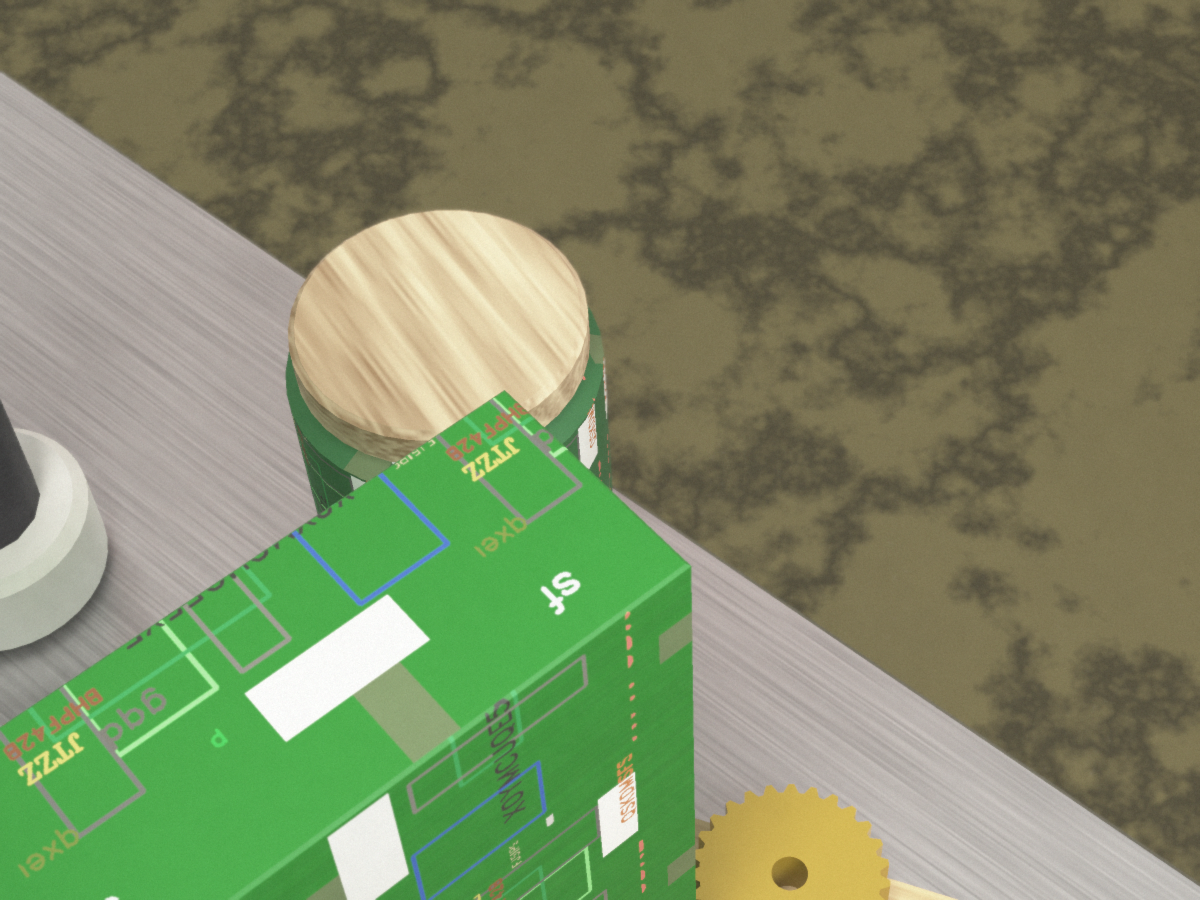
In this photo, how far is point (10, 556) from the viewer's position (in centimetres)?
65.4

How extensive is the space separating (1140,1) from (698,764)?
142.1 cm

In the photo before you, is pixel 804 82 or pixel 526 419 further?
pixel 804 82

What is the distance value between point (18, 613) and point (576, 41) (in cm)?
131.3

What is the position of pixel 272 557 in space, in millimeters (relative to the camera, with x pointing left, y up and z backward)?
(66, -22, -428)

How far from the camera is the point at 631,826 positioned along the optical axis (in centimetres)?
48.7

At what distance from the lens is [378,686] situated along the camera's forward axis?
1.342 ft

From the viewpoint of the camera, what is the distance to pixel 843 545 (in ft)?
5.12

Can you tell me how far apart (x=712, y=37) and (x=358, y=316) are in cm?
136.6

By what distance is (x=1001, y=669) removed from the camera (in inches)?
58.80

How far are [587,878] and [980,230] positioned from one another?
1.32 metres

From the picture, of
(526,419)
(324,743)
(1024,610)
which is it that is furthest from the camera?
(1024,610)

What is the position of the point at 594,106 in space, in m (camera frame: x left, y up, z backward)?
(0.005, 0.297, -1.845)

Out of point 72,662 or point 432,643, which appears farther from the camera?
point 72,662

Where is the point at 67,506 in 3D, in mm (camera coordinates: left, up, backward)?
(166, -18, -665)

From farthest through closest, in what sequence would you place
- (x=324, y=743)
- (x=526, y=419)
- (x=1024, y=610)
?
(x=1024, y=610) > (x=526, y=419) > (x=324, y=743)

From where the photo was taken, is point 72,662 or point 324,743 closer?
point 324,743

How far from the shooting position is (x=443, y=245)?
23.20 inches

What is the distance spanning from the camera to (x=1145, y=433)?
161.1cm

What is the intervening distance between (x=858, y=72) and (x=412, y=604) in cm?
150.3

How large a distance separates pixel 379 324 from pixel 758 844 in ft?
0.59

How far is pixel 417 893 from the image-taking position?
43.3 centimetres

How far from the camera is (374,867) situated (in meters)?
0.41
